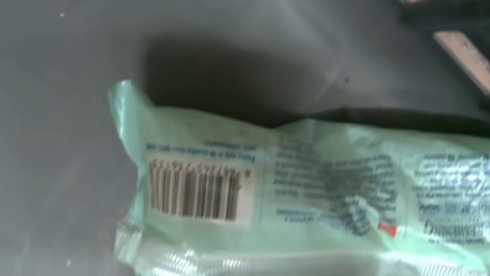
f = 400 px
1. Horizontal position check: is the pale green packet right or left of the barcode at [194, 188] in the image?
Right.
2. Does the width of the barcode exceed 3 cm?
Nope.
